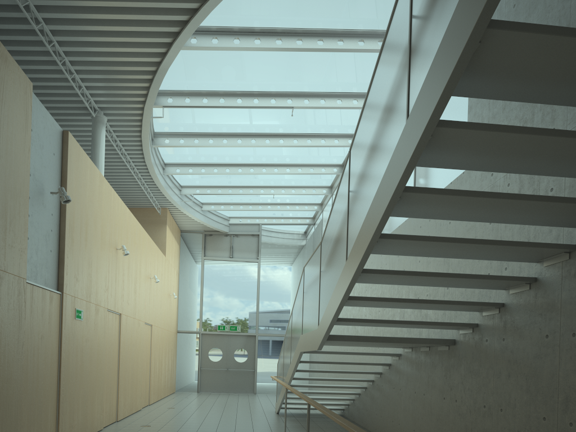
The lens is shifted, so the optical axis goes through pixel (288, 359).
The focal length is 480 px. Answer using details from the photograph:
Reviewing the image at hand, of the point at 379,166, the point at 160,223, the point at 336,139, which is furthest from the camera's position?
the point at 160,223

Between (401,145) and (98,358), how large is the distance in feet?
20.7

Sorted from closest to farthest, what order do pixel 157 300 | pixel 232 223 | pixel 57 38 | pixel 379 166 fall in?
pixel 379 166, pixel 57 38, pixel 157 300, pixel 232 223

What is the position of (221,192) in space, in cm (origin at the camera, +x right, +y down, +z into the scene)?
(-188, -470, 1351)

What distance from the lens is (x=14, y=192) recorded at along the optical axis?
15.5ft

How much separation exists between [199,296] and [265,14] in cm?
1105

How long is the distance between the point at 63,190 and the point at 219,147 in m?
5.34

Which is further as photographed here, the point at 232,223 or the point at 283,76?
the point at 232,223

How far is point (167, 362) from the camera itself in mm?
14694

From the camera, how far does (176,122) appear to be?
9456mm

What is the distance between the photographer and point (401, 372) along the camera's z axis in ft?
23.8

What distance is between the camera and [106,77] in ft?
22.7

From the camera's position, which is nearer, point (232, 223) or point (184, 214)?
point (184, 214)

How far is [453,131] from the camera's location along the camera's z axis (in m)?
2.41

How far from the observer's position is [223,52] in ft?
23.7

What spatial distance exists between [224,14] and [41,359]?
16.7ft

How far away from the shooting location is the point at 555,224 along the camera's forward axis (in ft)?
11.2

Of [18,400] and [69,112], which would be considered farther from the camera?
[69,112]

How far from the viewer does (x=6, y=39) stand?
19.6 ft

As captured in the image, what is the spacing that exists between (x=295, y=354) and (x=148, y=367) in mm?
5515

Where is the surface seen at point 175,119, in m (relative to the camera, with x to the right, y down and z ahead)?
(-2.19, -4.68, 9.34)

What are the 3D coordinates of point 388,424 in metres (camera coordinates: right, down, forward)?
(1.64, 1.08, 7.80)

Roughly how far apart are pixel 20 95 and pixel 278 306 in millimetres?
12554
